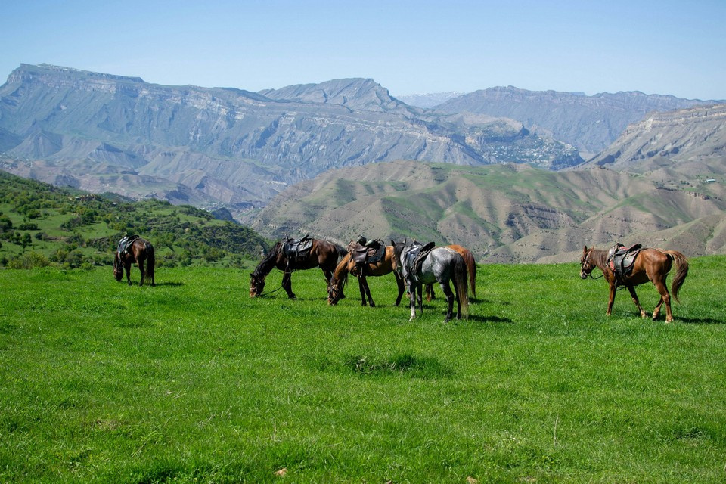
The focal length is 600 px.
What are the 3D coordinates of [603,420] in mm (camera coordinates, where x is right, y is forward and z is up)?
(4425, 11016, -3272)

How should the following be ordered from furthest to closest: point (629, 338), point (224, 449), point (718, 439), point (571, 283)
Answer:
point (571, 283) → point (629, 338) → point (718, 439) → point (224, 449)

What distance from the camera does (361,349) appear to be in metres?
15.7

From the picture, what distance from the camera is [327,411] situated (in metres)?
10.8

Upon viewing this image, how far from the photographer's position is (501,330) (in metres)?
18.3

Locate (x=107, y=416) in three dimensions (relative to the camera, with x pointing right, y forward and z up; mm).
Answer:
(-4289, 10047, -2921)

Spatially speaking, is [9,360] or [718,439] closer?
[718,439]

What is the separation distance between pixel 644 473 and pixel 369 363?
23.3 ft

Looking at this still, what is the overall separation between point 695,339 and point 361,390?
33.6ft

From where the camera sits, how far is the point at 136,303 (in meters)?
22.1

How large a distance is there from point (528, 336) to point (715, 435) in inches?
298

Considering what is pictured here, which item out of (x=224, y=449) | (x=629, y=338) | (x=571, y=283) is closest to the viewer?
(x=224, y=449)

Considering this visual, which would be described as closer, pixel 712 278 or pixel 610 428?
pixel 610 428

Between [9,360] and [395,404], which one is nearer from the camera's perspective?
[395,404]

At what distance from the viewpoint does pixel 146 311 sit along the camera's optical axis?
20953 mm

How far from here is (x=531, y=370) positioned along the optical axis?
1420cm

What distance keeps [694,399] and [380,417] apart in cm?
666

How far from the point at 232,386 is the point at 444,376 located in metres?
4.77

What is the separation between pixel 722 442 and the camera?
10016 mm

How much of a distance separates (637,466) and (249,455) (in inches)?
221

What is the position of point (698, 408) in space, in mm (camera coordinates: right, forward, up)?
(6445, 11523, -3204)

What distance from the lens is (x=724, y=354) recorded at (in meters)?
15.4

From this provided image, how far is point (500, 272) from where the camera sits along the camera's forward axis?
30734 mm
